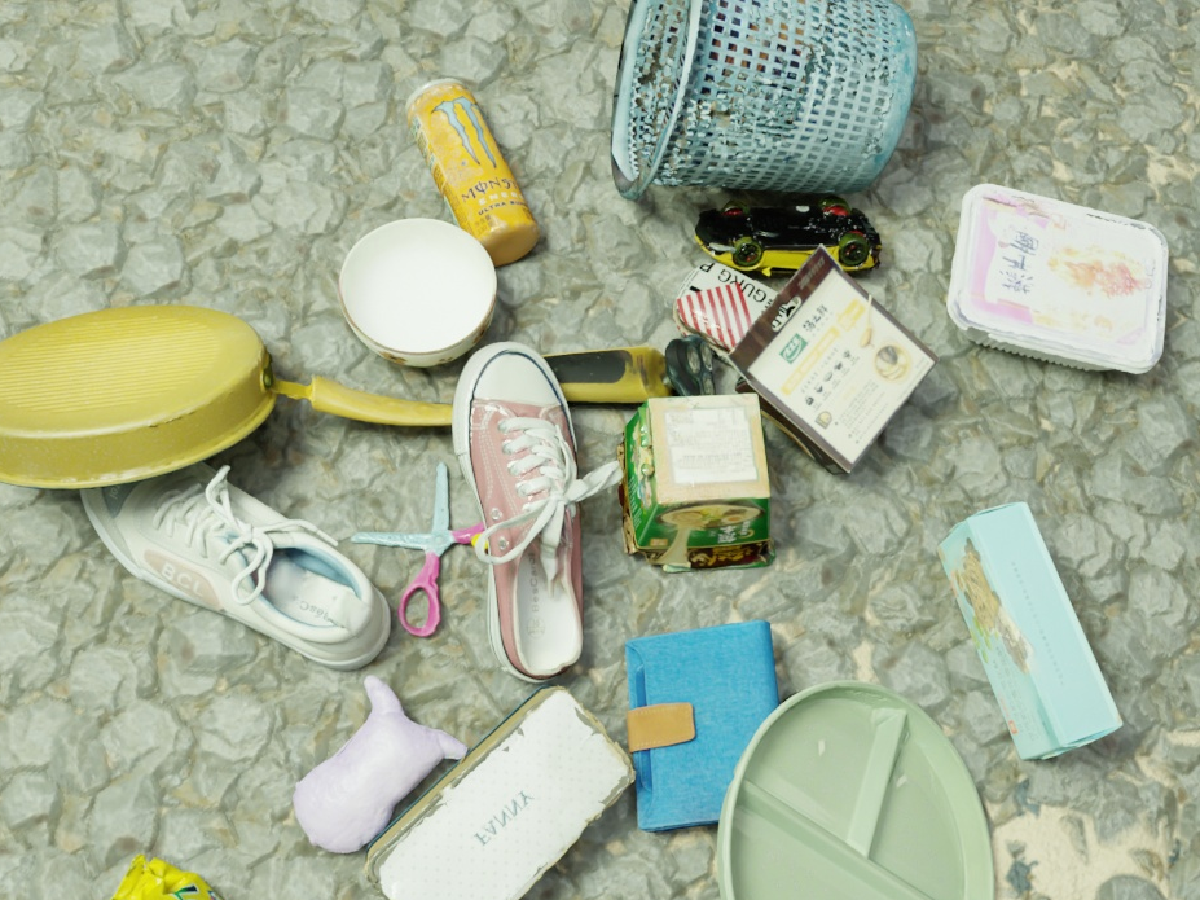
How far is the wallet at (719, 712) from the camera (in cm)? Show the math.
Edge pixels: (702, 628), (702, 825)
Real size across the view: about 13.4 cm
Apparent size = 825 - 628 = 197 px
Focal length: about 1190 px
Depth = focal length * real size / apparent size = 1190 * 13.4 / 197 = 80.9 cm
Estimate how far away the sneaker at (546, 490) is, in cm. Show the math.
Edge pixels: (501, 342), (565, 671)
Real size across the view: about 22.9 cm
Apparent size = sqrt((565 - 501)^2 + (671 - 342)^2) = 335 px
Depth = focal length * real size / apparent size = 1190 * 22.9 / 335 = 81.3 cm
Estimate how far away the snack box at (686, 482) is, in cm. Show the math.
Edge pixels: (695, 396), (695, 569)
Real size across the view: about 12.4 cm
Apparent size = 569 - 396 = 173 px
Depth = focal length * real size / apparent size = 1190 * 12.4 / 173 = 85.3 cm
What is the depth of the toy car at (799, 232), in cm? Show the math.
Edge pixels: (697, 242), (878, 233)
Real size across the view: about 14.6 cm
Apparent size = sqrt((878 - 697)^2 + (242 - 233)^2) = 181 px
Depth = focal length * real size / apparent size = 1190 * 14.6 / 181 = 96.0 cm
